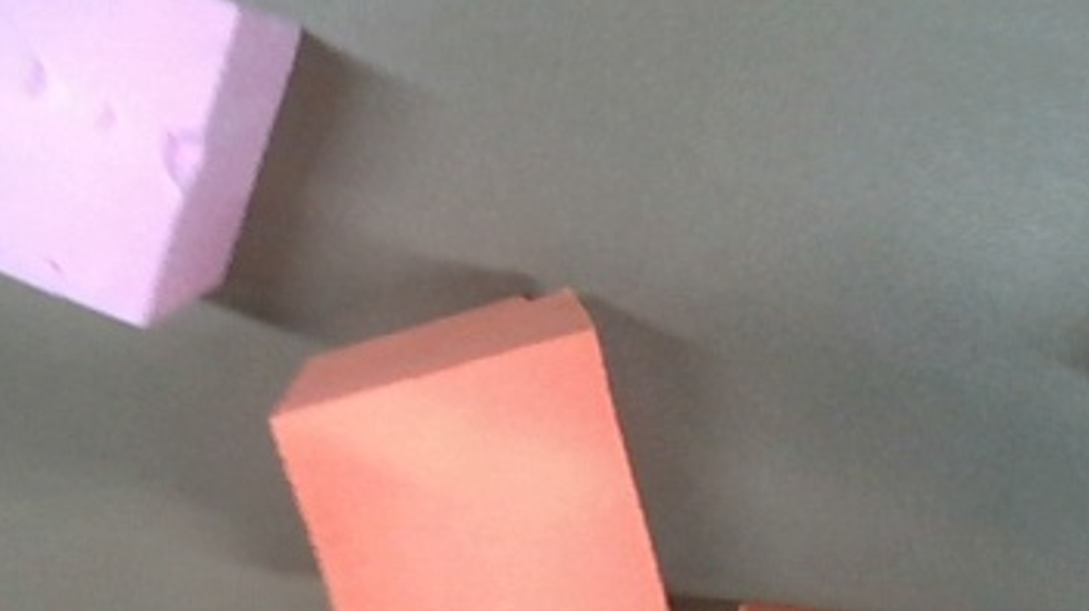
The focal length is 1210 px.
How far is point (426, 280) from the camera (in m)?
0.275
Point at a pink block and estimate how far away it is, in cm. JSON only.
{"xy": [60, 107], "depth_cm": 21.2}
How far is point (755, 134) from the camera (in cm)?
26.3
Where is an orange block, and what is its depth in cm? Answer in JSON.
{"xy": [454, 454], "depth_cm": 22.5}
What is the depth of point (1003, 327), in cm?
27.0
